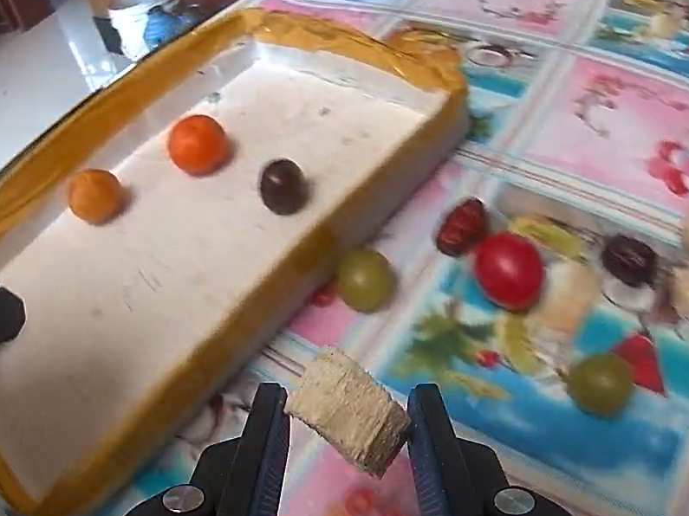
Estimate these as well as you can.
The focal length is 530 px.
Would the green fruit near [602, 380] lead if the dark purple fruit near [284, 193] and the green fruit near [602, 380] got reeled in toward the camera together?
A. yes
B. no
A
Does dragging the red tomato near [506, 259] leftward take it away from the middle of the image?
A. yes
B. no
B
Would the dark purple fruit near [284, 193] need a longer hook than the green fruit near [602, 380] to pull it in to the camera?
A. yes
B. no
A
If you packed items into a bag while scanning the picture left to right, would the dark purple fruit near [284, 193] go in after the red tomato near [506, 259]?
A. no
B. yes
A
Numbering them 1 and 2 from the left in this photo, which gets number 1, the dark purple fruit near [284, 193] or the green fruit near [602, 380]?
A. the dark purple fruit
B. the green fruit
A
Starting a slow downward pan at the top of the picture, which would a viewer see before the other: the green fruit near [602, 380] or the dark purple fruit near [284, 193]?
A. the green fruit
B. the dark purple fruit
B
